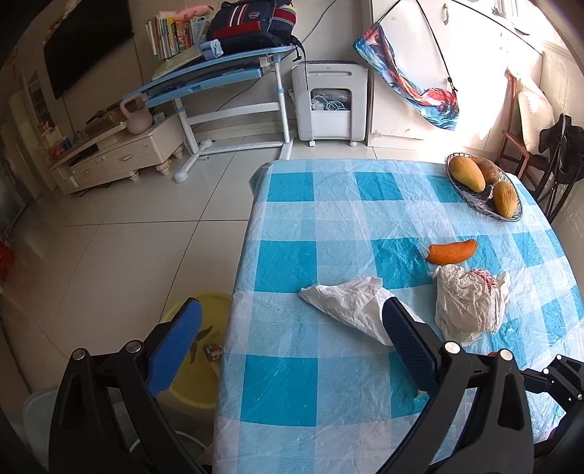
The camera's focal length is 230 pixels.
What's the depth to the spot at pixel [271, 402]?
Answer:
13.2 cm
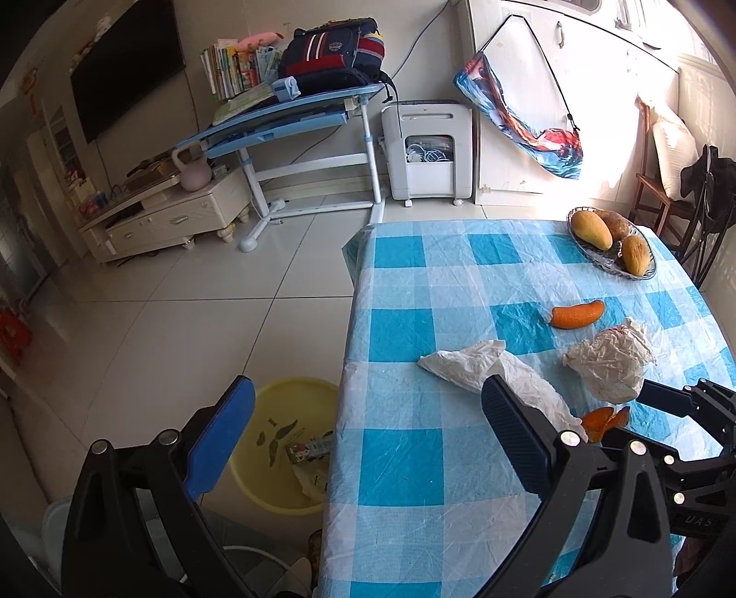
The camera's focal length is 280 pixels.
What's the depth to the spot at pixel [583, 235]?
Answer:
27.8 cm
